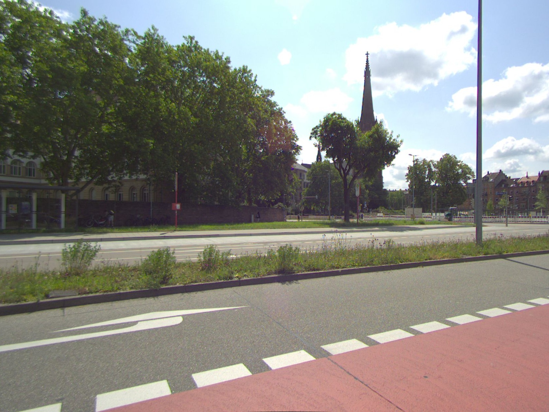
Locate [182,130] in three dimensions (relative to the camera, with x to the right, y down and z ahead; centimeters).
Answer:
(-964, -766, 3612)

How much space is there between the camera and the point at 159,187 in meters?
44.0

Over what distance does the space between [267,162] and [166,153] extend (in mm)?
15617

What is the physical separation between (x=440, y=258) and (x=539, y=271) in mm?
2195

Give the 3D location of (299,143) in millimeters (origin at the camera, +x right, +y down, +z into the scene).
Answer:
(3517, -8270, 46747)

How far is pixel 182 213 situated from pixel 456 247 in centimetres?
3156

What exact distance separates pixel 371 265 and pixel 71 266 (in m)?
6.33

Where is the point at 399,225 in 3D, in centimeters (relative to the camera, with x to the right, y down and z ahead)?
(1019, 149, 2698)

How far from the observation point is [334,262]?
7.89 m

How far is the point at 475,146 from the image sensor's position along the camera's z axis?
11.8 m

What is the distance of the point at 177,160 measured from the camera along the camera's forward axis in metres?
36.9

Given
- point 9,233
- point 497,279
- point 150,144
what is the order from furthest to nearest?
point 150,144 → point 9,233 → point 497,279

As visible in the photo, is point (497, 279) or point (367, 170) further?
point (367, 170)

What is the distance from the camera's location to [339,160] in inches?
1395

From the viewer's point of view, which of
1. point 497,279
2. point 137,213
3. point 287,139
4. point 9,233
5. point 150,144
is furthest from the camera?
point 287,139

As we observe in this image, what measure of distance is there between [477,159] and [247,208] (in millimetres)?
38249

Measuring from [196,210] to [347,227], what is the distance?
20.7 m

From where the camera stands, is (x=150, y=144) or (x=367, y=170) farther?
(x=367, y=170)

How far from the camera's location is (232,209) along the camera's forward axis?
148 ft

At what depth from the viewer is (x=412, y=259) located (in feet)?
28.4

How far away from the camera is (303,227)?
79.8ft

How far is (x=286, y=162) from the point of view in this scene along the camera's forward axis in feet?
154

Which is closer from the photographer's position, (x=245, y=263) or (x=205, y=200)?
(x=245, y=263)
